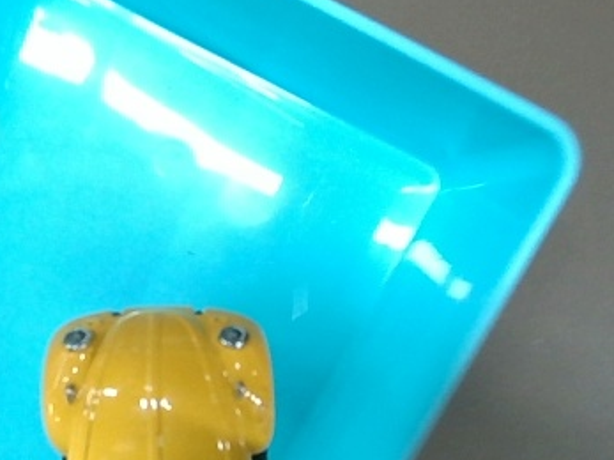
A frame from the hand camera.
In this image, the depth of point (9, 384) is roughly 29.9 centimetres.
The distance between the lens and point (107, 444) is 12.3 centimetres.
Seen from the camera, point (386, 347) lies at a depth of 27.5 centimetres.
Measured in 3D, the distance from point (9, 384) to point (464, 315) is 20.5 centimetres.
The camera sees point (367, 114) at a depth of 28.4 centimetres.
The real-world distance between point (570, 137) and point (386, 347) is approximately 10.6 centimetres.
